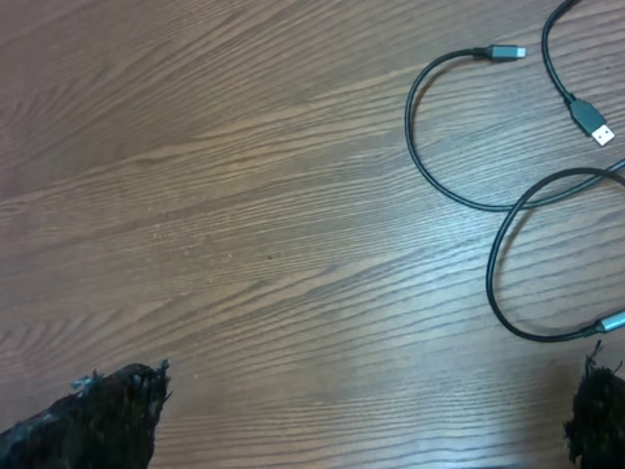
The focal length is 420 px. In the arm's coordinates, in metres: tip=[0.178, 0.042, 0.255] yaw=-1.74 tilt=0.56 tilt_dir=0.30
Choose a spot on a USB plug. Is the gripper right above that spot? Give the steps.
USB plug: pixel (589, 117)
Going straight down, the gripper lands at: (462, 294)
Gap right in the image ≈ 0.099 m
Gap up in the image ≈ 0.140 m
Image right, in the arm's axes = (cos(yaw), sin(yaw)) = (cos(-1.74), sin(-1.74)) = (-0.168, -0.986)
Image up, in the arm's axes = (-sin(yaw), cos(yaw)) = (0.986, -0.168)
Move = gap right × image right + gap up × image up = 0.099 × (-0.168, -0.986) + 0.140 × (0.986, -0.168) = (0.121, -0.121) m
Goal = tip + move = (0.178, 0.042) + (0.121, -0.121) = (0.299, -0.079) m
Length of the move = √(0.121² + (-0.121)²) = 0.171 m
Lined up (within 0.02 m)? 0.171 ≥ 0.02, so no
